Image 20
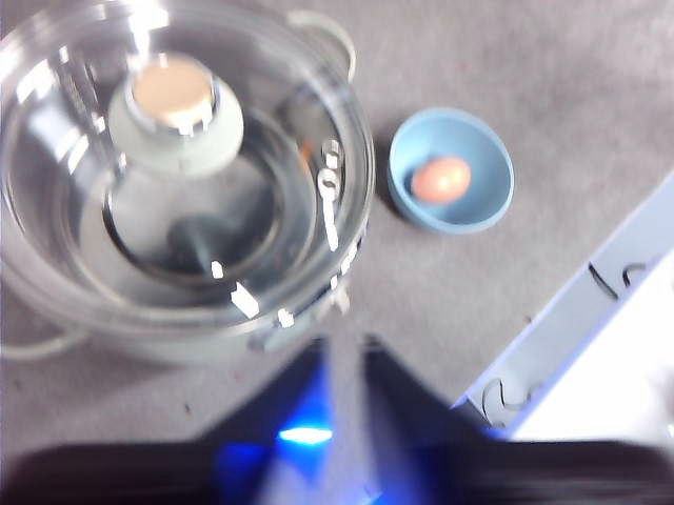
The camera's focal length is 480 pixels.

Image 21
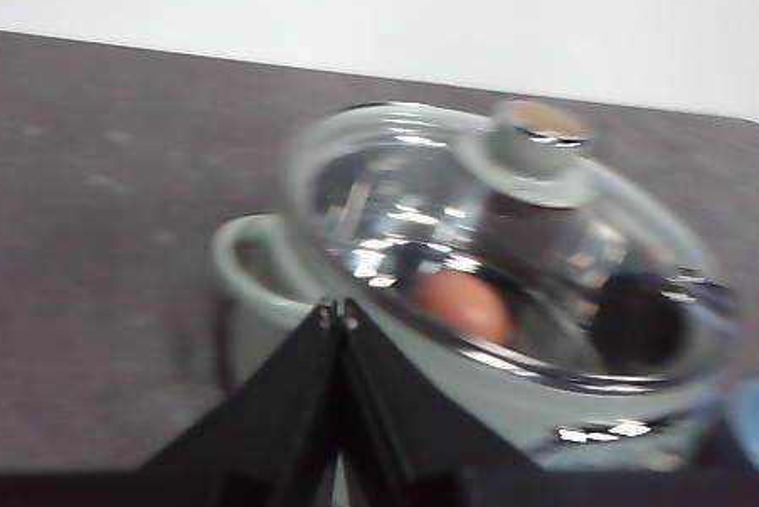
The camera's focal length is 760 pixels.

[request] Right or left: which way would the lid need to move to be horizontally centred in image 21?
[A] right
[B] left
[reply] [B] left
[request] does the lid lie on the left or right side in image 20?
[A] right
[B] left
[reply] [B] left
